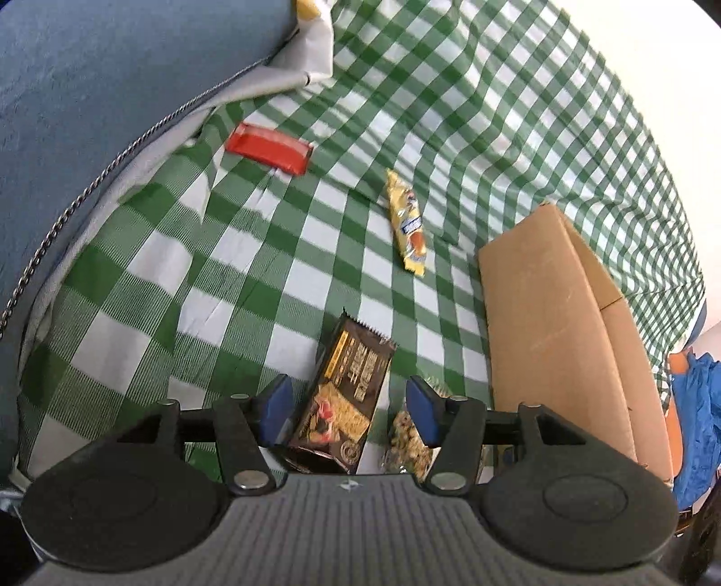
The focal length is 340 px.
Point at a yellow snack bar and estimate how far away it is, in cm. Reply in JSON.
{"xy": [408, 226], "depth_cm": 33.7}
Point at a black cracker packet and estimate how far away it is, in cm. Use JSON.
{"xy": [347, 388], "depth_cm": 19.9}
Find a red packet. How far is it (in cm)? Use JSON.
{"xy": [269, 148], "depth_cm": 28.9}
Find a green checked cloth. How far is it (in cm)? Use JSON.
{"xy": [253, 271], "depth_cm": 22.4}
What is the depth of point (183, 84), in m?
0.187
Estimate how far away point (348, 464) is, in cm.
16.9
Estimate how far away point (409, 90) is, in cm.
47.0
